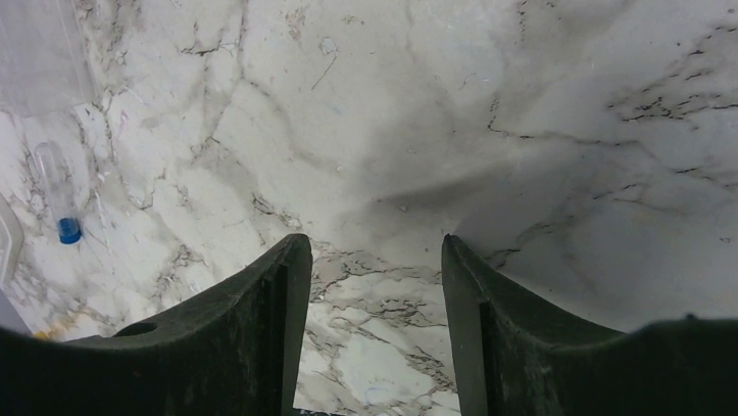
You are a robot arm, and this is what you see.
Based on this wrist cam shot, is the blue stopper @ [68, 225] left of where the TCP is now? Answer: yes
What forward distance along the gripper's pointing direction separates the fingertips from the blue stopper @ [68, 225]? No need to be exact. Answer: about 11 cm
